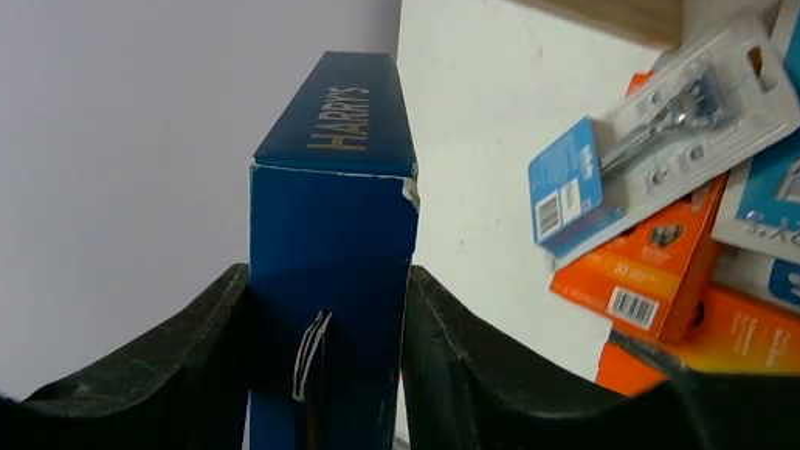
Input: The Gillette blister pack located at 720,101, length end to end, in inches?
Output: 7.2
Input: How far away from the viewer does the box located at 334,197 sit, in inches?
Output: 4.7
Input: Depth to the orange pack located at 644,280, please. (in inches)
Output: 15.2
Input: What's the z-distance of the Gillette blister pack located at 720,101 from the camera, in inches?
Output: 14.1
